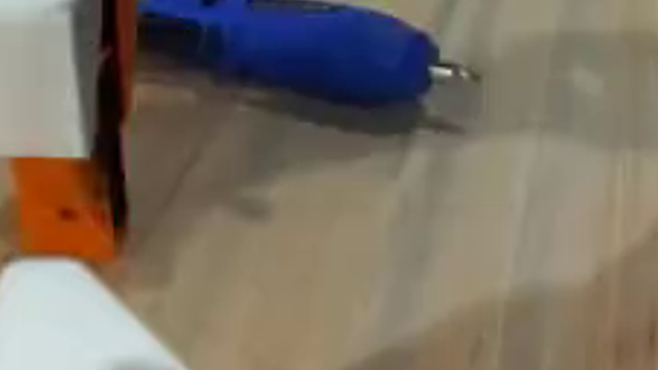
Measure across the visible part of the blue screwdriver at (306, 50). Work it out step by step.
Real size ~ 4.5 cm
Opposite edges: (298, 92), (316, 0)
Size in the image = sqrt((316 - 298)**2 + (92 - 0)**2) = 94 px
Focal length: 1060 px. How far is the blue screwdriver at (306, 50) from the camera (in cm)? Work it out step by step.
Depth = focal length * real size / size in the image = 1060 * 4.5 / 94 = 50.7 cm
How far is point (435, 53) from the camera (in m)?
0.505
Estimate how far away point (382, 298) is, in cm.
40.8
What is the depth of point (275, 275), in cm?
41.9
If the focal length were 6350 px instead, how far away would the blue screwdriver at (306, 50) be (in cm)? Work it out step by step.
Depth = focal length * real size / size in the image = 6350 * 4.5 / 94 = 304.0 cm
